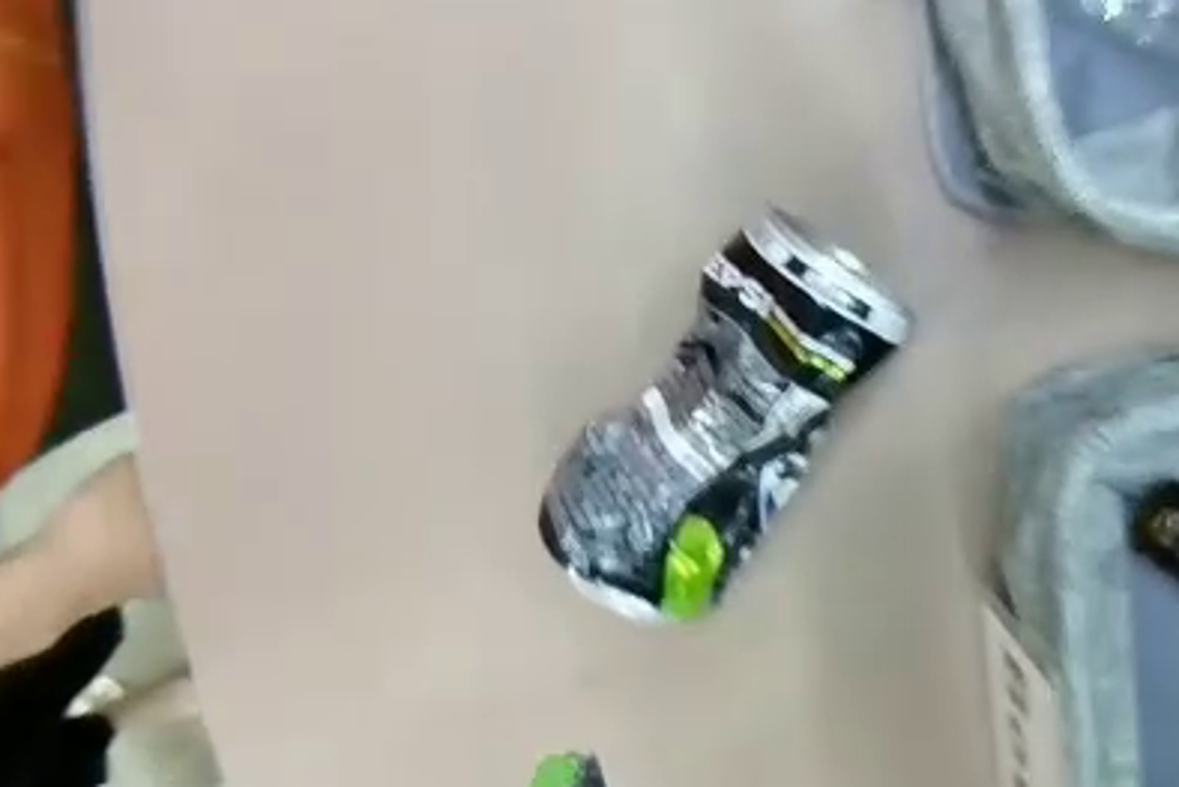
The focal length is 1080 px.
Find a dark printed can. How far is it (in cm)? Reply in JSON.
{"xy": [665, 492], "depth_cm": 32.3}
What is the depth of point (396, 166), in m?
0.35
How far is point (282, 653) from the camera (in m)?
0.40
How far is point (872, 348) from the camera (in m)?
0.29
